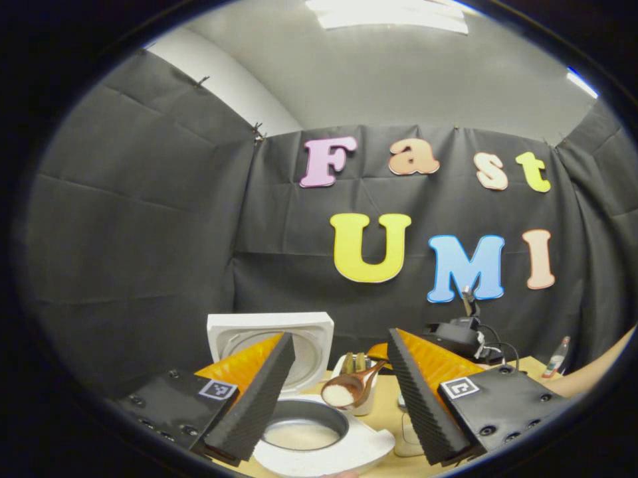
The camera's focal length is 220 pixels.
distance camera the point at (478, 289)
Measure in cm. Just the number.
65.2
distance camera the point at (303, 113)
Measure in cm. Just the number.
257.9
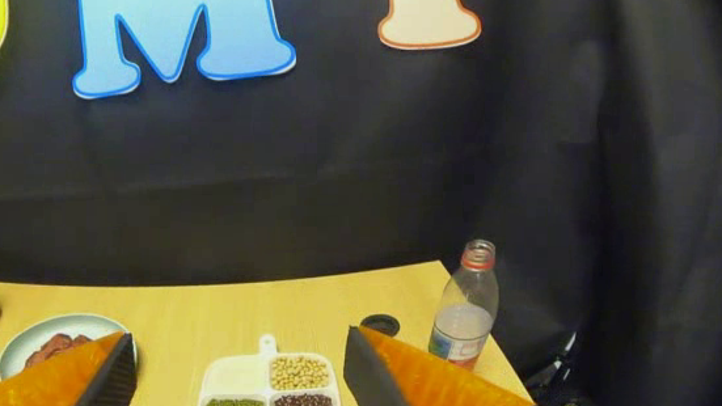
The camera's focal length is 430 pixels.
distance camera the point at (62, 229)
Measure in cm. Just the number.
56.0
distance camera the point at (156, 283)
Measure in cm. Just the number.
63.3
